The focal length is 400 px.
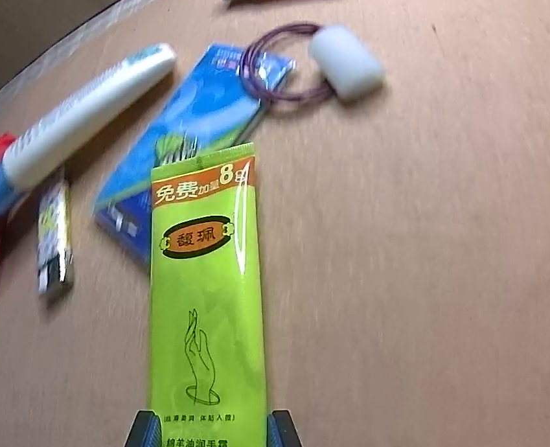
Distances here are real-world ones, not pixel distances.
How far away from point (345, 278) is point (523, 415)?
71mm

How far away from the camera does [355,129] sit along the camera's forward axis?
149mm

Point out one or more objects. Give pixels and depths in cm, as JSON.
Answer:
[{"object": "green hand-cream tube", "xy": [206, 324], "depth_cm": 12.3}, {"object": "brown table", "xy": [469, 292], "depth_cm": 11.0}]

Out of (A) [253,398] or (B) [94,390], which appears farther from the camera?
(B) [94,390]

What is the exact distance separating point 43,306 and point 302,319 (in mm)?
150

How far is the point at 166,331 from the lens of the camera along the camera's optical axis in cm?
12.6

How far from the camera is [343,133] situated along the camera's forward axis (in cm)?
15.0

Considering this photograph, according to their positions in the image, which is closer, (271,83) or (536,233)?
(536,233)

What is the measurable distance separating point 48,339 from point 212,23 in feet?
0.667

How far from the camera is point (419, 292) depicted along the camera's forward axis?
0.117 metres

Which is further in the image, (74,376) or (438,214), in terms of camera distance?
(74,376)

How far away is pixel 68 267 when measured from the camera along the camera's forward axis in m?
0.186

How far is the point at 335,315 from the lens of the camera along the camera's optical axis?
0.125 metres

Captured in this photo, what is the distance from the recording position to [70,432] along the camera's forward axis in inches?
5.92

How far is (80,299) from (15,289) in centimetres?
7.4

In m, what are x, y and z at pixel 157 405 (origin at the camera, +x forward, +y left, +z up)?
(0.115, 0.037, -0.058)

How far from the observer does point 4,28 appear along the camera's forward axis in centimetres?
31.5

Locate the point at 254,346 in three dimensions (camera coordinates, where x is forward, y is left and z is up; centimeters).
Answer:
(11.8, 0.6, -3.8)
